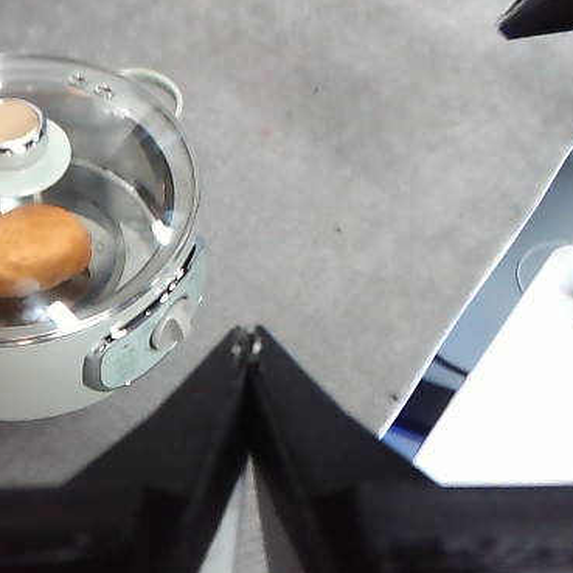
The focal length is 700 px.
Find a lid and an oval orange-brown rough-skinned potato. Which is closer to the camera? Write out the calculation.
Lid: at (3, 132), depth: about 41.8 cm
Oval orange-brown rough-skinned potato: at (34, 246), depth: about 48.6 cm
Comparison: 41.8 < 48.6
Answer: lid
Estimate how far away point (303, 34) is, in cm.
80.5
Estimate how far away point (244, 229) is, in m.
0.638
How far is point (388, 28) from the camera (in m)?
0.831
